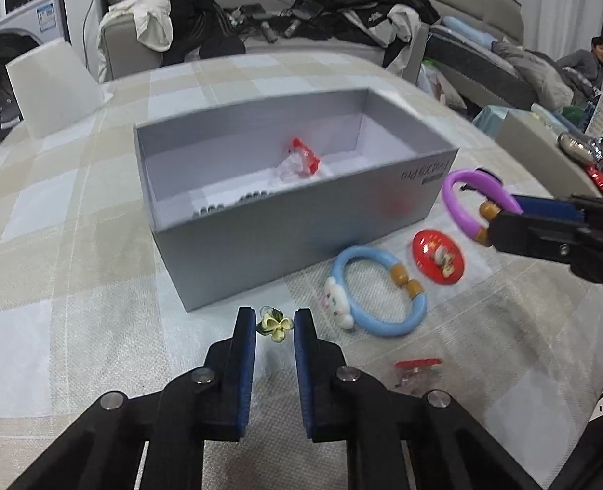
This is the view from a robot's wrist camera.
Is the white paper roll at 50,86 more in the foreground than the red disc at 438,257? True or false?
False
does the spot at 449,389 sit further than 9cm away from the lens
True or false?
True
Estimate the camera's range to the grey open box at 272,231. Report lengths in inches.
Approximately 5.2in
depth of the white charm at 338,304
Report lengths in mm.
Approximately 143mm
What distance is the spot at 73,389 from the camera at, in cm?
Approximately 10.4cm
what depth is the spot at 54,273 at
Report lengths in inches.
Approximately 5.7in
